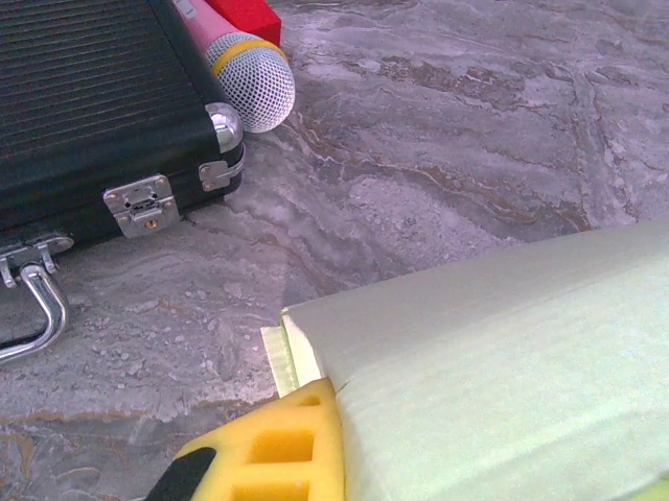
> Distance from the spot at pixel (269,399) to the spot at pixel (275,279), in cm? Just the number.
6
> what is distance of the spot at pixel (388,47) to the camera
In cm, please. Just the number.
32
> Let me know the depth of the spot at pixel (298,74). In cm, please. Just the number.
29
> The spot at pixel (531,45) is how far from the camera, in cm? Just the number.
35
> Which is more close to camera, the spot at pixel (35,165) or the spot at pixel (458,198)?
spot at pixel (35,165)
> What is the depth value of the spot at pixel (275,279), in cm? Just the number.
22
